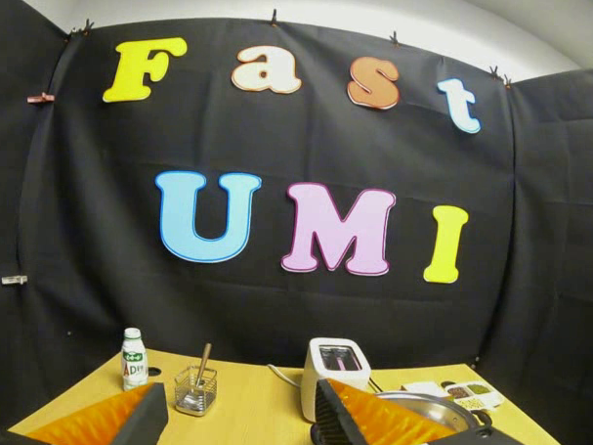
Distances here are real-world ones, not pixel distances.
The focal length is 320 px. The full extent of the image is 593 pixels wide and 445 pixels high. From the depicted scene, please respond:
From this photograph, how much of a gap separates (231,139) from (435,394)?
3.375 feet

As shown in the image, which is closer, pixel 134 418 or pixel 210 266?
pixel 134 418

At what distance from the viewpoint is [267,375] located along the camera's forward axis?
806 mm

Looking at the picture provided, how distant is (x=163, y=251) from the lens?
943 millimetres

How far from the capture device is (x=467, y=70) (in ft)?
3.605

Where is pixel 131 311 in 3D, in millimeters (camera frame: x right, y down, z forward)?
(-544, 334, 911)

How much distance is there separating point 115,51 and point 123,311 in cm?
115.8

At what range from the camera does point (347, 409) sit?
109mm

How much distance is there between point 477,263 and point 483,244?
8.4 cm

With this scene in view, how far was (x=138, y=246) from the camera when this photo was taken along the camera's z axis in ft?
3.050

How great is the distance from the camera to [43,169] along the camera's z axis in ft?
2.819

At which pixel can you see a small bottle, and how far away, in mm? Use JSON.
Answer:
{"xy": [134, 360], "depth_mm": 574}

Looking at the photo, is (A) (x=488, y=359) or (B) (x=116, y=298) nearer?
(B) (x=116, y=298)

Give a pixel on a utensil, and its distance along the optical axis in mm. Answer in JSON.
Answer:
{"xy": [195, 391], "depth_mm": 550}

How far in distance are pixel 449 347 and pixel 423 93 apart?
111.2cm

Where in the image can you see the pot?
[436,408]

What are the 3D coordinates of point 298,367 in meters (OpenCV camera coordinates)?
(0.021, 0.558, 0.982)

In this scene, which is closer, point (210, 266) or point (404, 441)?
point (404, 441)

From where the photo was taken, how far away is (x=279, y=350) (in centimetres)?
97.7

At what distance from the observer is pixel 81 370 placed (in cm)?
82.0
